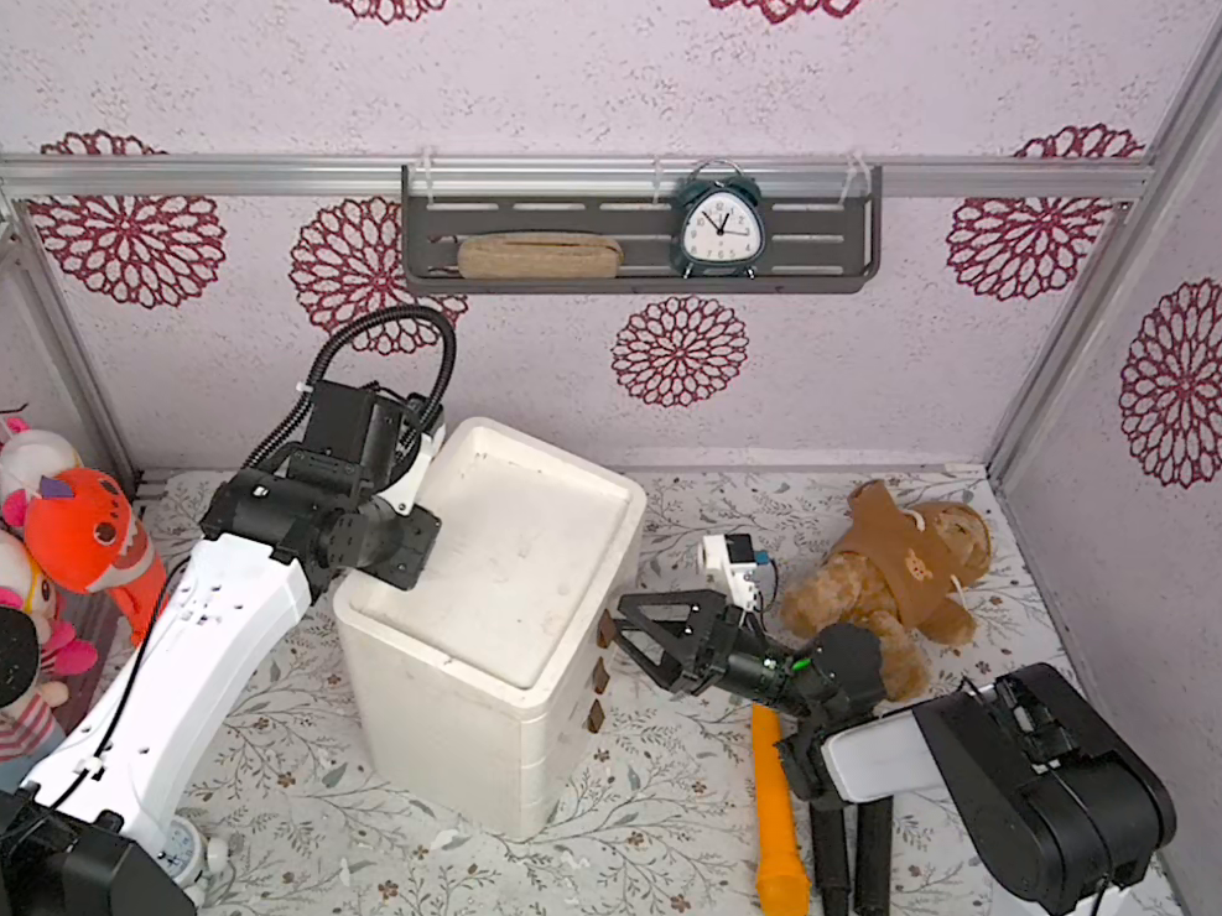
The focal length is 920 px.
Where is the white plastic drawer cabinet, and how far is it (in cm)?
(477, 685), 73.4 cm
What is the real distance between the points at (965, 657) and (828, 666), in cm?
42.5
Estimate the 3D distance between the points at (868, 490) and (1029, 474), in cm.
31.8
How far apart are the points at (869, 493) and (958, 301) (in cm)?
25.1
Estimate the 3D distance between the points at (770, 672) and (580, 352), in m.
0.522
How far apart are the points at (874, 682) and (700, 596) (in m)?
0.154
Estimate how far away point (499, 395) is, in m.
1.199
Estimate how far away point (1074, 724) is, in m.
0.558
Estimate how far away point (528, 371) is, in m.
1.169
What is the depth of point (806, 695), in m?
0.766
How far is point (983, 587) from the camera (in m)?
1.118
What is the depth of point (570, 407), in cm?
122.2
